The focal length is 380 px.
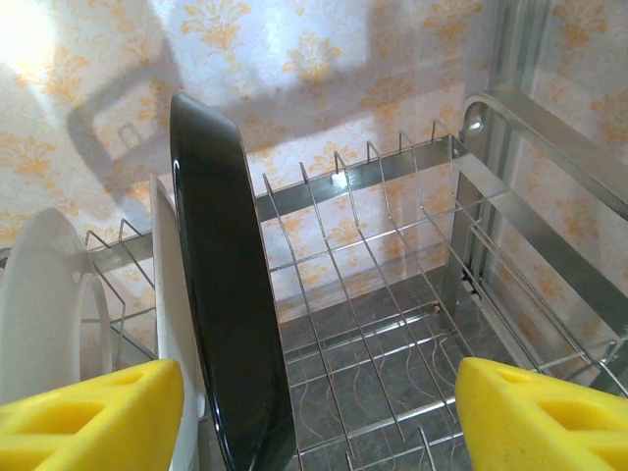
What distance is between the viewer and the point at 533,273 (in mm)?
534

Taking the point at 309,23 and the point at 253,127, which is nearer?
the point at 309,23

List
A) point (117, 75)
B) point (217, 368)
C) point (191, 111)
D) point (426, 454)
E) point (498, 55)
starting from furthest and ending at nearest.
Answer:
point (426, 454) → point (498, 55) → point (117, 75) → point (191, 111) → point (217, 368)

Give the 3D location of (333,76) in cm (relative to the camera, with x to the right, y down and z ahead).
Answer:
(1.5, -15.6, 38.2)

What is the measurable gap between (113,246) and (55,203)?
0.131 metres

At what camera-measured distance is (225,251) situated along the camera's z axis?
0.399 feet

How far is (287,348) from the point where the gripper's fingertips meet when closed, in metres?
0.503

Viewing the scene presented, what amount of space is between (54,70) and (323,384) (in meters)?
0.462

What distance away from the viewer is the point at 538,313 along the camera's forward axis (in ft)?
1.818

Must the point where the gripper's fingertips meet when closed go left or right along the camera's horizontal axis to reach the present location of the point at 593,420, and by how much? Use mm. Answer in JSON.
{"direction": "right", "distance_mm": 49}

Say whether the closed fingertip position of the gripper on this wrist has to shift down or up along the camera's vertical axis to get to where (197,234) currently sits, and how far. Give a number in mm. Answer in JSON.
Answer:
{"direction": "up", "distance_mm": 35}

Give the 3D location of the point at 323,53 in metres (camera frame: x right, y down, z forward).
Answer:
(0.005, -0.170, 0.363)

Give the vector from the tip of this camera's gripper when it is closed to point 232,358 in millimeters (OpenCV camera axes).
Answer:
(-26, 3, 22)

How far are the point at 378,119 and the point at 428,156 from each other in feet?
0.340

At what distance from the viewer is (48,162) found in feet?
1.194

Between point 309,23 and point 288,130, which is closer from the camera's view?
point 309,23

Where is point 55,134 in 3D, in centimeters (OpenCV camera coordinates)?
(-24.1, -8.9, 34.9)

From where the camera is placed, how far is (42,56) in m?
0.304

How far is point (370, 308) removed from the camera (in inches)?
24.43

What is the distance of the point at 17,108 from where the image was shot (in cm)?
32.5

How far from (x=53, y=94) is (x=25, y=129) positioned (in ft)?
0.146

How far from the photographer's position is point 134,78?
1.097ft

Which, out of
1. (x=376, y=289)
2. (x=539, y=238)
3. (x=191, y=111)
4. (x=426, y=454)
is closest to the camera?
(x=191, y=111)

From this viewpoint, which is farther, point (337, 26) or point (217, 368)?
point (337, 26)

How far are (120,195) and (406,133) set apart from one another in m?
0.330

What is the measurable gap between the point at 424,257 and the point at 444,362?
0.180 m

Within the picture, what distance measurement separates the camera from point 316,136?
0.425m
